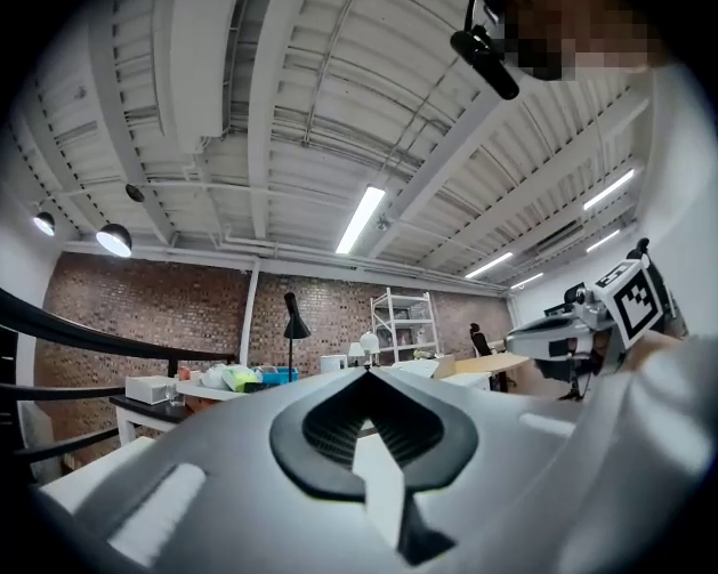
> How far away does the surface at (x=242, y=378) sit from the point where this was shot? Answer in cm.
54 centimeters
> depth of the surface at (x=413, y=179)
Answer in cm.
191 centimeters
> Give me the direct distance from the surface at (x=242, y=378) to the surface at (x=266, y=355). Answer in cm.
208 centimeters
